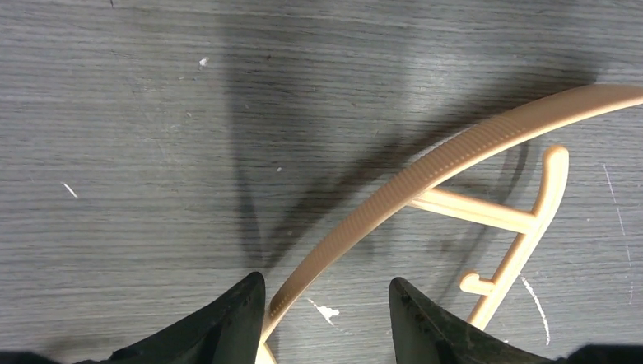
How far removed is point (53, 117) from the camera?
124 millimetres

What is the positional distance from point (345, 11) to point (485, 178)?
91 mm

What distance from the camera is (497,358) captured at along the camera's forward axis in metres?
0.064

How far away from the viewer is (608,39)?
12.8cm

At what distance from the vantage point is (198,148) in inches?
5.33

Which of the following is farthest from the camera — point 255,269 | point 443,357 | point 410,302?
point 255,269

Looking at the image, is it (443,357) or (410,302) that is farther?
(410,302)

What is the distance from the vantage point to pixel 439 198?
0.128 m

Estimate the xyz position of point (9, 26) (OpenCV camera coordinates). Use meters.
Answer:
(-0.092, -0.046, 0.107)

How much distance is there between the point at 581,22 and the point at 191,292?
0.196 m

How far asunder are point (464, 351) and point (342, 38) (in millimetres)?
98

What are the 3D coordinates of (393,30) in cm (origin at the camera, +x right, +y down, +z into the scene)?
(2.4, -5.1, 11.8)

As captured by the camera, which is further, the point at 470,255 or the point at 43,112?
the point at 470,255

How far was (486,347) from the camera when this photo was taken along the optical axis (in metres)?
0.069

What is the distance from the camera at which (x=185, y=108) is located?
0.127 m

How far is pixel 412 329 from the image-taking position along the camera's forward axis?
9.6cm

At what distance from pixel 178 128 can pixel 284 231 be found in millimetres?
61

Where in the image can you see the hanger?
[444,164]
